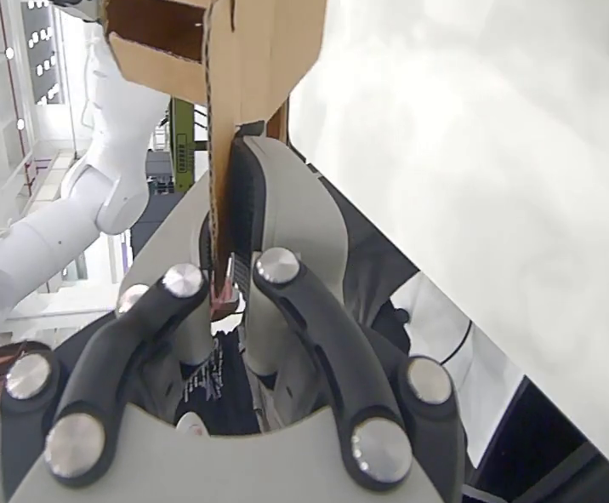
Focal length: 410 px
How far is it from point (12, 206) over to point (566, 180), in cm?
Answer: About 728 centimeters
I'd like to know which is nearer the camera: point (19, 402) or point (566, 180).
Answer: Point (19, 402)
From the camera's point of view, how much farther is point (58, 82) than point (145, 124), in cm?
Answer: About 505 centimeters
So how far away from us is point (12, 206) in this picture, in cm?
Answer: About 574 centimeters
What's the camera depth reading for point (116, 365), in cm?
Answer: About 7 centimeters
